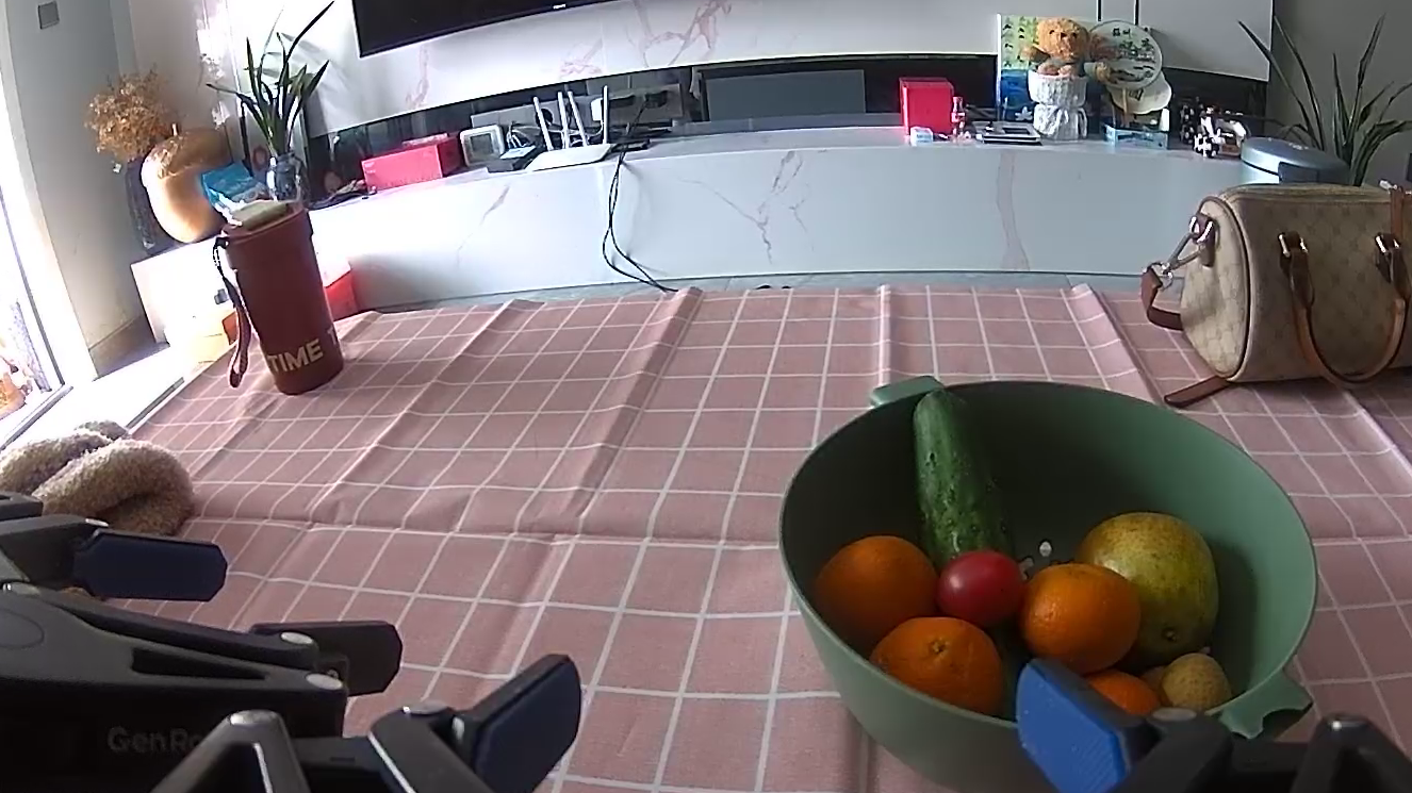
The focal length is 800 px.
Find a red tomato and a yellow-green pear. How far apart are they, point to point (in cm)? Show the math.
Red tomato: pixel (981, 589), depth ~ 26.1 cm
Yellow-green pear: pixel (1159, 568), depth ~ 26.8 cm
Offset across the image ~ 7.0 cm
Depth offset = 26.8 - 26.1 = 0.7 cm
Distance = sqrt(offset across the image**2 + depth offset**2) = sqrt(7.0**2 + 0.7**2) = 7.0 cm
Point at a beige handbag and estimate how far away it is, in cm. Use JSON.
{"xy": [1309, 283], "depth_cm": 43.9}
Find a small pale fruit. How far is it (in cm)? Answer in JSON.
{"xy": [1197, 681], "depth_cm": 24.1}
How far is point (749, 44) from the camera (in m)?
1.731
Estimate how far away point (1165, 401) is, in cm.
47.7
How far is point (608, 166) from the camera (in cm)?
168.4
